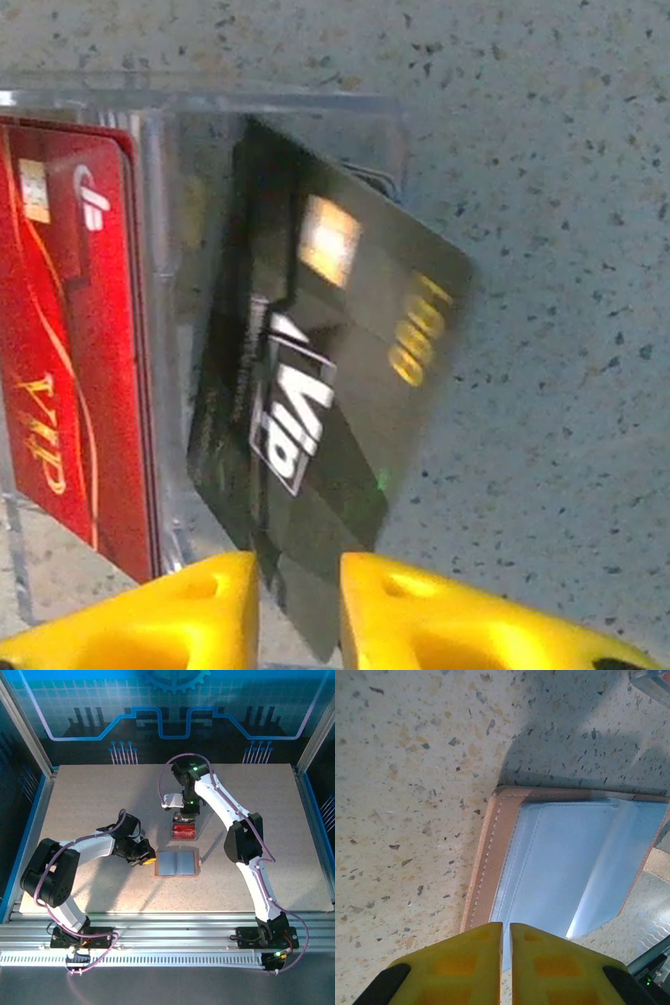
how far ahead along the gripper direction is the black card marked VIP at <323, 355>
(Unit: centimetres) Leave out the unit.
3.0
Gripper needs to go left or right to reach the red credit card at <64, 339>?
left
How far away along the pointing direction is the red credit card at <64, 339> from the gripper fingertips? (Unit: centimetres) Leave out the unit.
4.8
Wrist camera view: which way, up or down, to aim the gripper at the black card marked VIP at <323, 355>?
up
How much lateral travel brings the tool tip in line with the black card marked VIP at <323, 355>? (Unit: centimetres) Leave out the unit. Positive means right.
0.4
